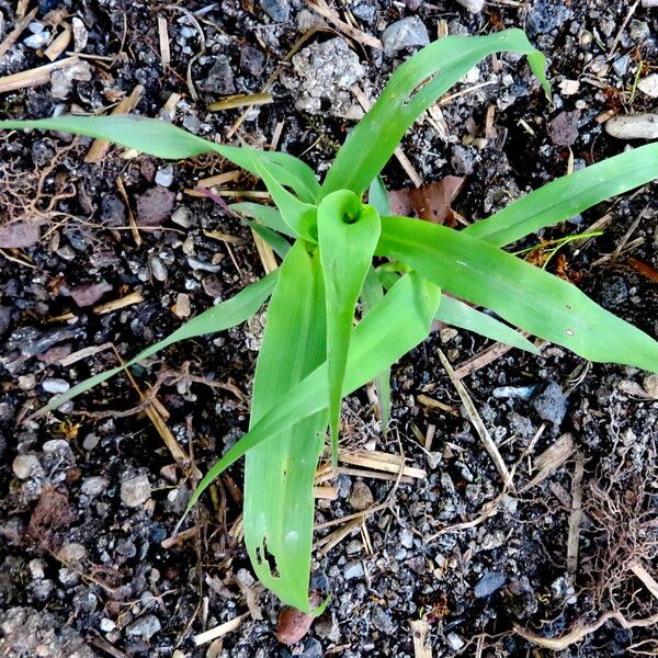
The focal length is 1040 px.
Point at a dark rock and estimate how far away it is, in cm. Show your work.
Pixel: (551, 404)
Endpoints: (551, 382), (553, 422)
Size in pixels = √((553 - 551)² + (422 - 382)²) = 40 px
Actual size ≈ 1.8 cm
Distance = focal length · actual size / size in pixels = 1040 · 1.8 / 40 = 46.8 cm
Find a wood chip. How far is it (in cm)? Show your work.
Pixel: (477, 423)
Endpoints: (439, 350), (512, 489)
Size in pixels = √((512 - 439)² + (489 - 350)²) = 157 px
Actual size ≈ 7.2 cm
Distance = focal length · actual size / size in pixels = 1040 · 7.2 / 157 = 47.7 cm
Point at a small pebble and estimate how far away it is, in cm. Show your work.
Pixel: (405, 35)
Endpoints: (382, 44), (426, 27)
Size in pixels = √((426 - 382)² + (44 - 27)²) = 47 px
Actual size ≈ 2.1 cm
Distance = focal length · actual size / size in pixels = 1040 · 2.1 / 47 = 46.5 cm
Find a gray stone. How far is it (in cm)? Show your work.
Pixel: (326, 79)
Endpoints: (316, 43), (336, 115)
Size in pixels = √((336 - 316)² + (115 - 43)²) = 75 px
Actual size ≈ 3.3 cm
Distance = focal length · actual size / size in pixels = 1040 · 3.3 / 75 = 45.8 cm
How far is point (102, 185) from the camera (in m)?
0.459
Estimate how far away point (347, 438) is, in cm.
46.4
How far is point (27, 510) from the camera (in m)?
0.449
